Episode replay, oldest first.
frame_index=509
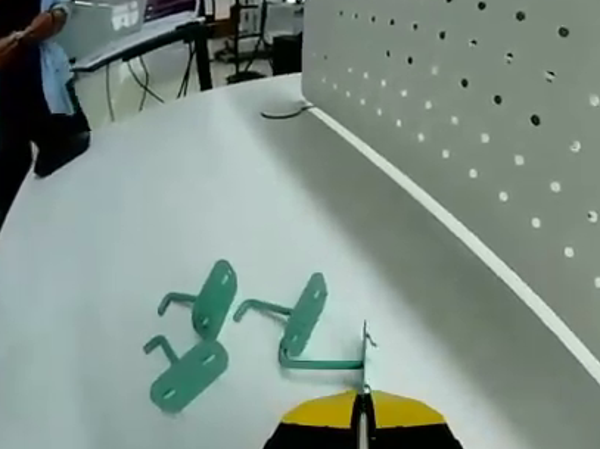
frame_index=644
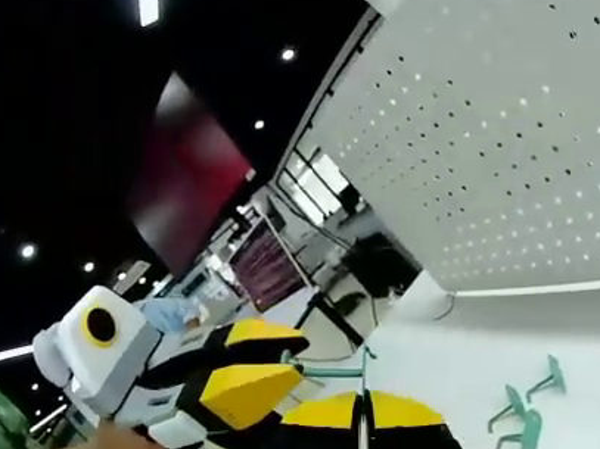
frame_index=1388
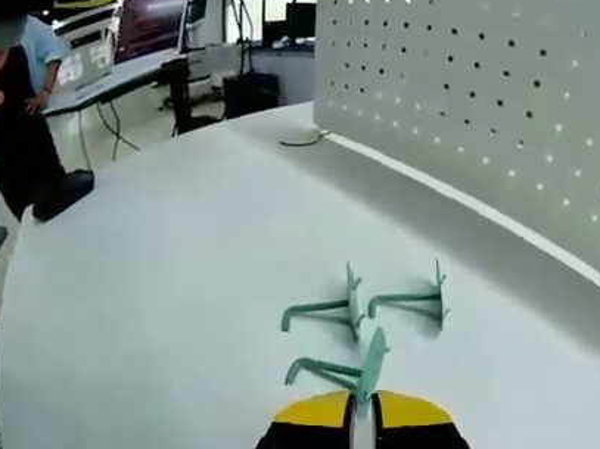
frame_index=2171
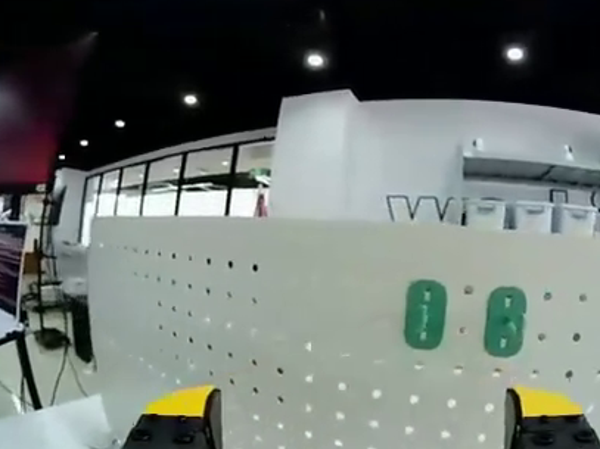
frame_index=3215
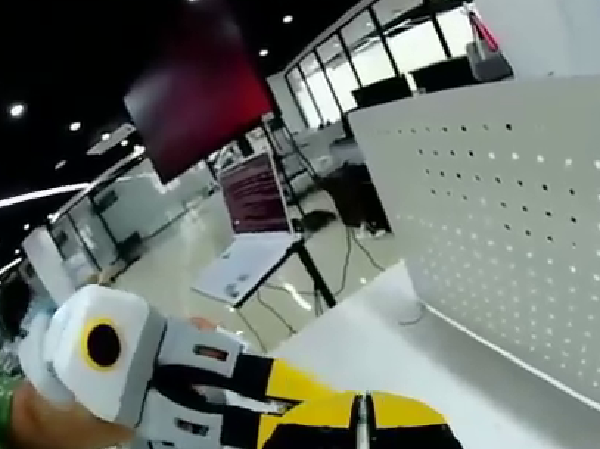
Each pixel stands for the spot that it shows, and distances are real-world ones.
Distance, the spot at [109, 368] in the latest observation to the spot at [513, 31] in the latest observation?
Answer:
about 276.5 cm
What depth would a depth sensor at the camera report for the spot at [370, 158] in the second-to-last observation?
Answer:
about 274.3 cm
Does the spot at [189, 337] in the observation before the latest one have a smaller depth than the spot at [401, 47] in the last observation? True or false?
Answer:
true
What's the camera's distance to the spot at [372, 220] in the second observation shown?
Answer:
about 263.4 cm
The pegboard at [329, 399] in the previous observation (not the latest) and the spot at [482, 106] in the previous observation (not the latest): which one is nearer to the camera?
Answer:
the pegboard at [329, 399] in the previous observation (not the latest)
